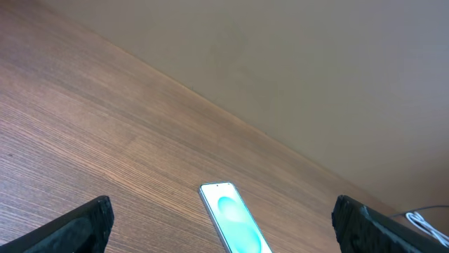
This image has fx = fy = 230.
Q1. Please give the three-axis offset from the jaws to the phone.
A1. 2.0 centimetres to the right, then 19.8 centimetres down, then 14.9 centimetres forward.

